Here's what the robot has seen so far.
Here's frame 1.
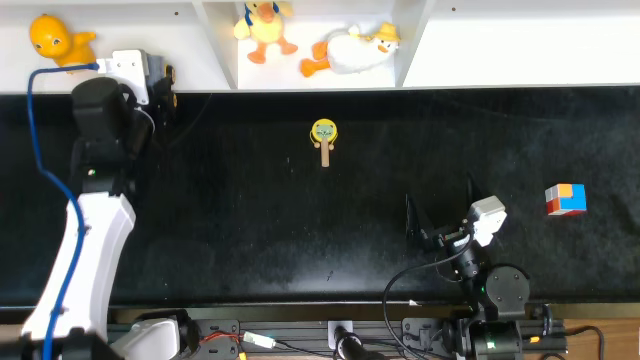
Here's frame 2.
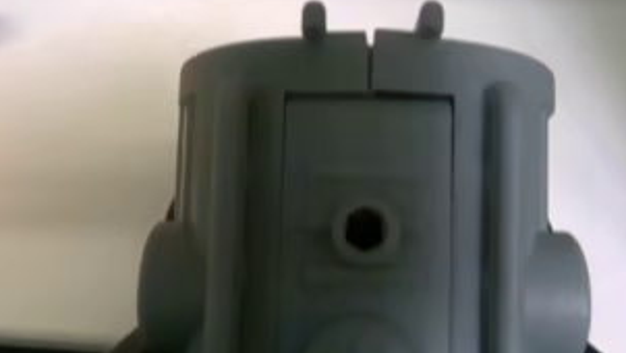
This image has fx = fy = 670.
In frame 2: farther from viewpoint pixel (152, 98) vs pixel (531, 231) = Pixel (152, 98)
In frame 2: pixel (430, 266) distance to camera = 3 inches
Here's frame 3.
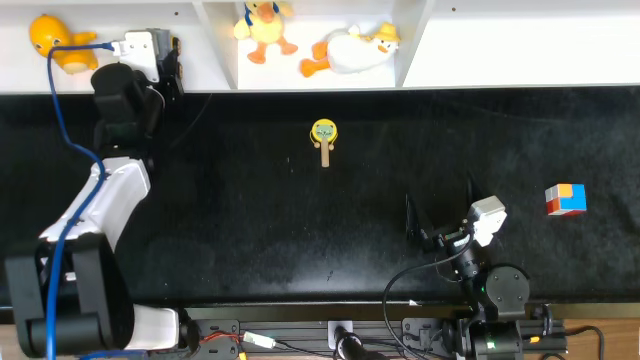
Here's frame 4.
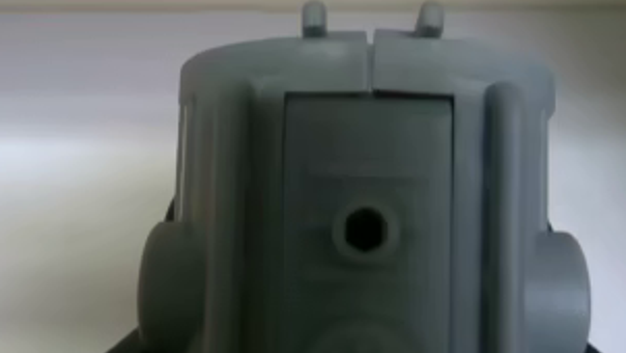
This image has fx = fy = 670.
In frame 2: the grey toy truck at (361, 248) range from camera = 3 inches
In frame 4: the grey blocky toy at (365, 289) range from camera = 3 inches
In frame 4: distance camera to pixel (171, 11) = 9 inches
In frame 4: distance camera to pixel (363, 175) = 3 inches
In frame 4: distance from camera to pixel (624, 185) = 7 inches
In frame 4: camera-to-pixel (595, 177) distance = 7 inches
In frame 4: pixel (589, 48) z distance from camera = 8 inches
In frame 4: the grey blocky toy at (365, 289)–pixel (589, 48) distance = 7 inches
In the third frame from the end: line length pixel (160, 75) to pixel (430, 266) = 7 inches
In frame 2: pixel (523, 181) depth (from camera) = 3 inches
